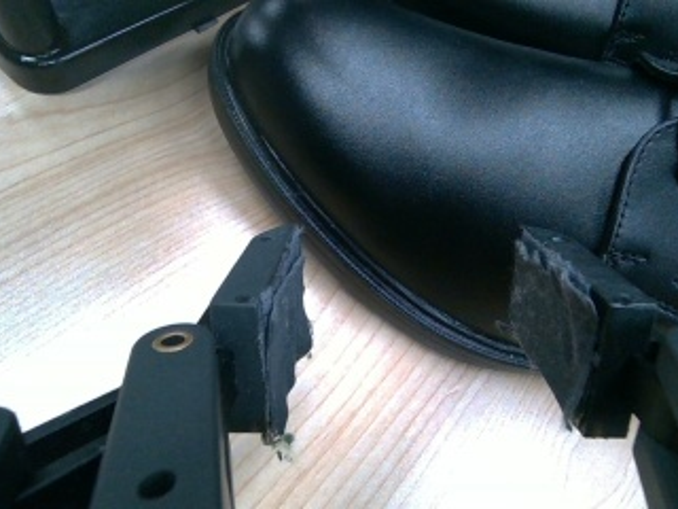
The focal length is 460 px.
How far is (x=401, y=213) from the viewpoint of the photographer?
0.14 m

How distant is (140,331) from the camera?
141 mm

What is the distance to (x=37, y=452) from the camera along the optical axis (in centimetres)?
6.4

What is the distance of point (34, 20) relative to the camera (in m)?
0.14

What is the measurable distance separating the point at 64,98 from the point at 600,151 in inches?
6.89

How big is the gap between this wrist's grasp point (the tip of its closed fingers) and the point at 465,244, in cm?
2.7

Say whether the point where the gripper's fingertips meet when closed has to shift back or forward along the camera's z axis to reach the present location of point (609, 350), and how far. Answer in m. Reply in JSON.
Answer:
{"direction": "back", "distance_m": 0.040}

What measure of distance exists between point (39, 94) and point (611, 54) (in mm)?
189

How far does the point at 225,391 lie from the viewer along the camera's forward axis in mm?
77

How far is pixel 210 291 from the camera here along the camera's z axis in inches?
5.94

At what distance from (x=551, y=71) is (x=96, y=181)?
5.91 inches

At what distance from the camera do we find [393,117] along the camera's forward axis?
140mm

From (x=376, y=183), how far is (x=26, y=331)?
0.11m

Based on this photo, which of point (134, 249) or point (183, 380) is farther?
point (134, 249)

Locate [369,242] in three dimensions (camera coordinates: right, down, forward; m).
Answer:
(0.010, -0.004, 0.148)

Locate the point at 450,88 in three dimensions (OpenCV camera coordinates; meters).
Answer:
(0.034, -0.051, 0.140)

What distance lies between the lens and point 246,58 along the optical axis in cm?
14.7

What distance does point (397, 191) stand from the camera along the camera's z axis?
0.14 m

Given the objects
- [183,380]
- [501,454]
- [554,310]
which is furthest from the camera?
[501,454]

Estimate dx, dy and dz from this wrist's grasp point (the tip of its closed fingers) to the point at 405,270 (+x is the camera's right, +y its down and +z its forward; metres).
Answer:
(0.006, 0.003, 0.036)

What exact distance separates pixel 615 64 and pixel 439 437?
5.26 inches

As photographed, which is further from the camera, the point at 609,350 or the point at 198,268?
the point at 198,268

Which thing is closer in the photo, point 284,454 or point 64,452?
point 64,452

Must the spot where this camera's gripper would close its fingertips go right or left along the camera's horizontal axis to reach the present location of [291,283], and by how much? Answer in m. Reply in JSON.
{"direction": "left", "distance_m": 0.025}

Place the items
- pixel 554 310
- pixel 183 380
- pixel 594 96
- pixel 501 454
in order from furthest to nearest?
pixel 501 454
pixel 594 96
pixel 554 310
pixel 183 380

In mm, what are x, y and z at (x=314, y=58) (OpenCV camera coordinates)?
(-7, -62, 145)

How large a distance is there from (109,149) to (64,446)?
11.8 centimetres
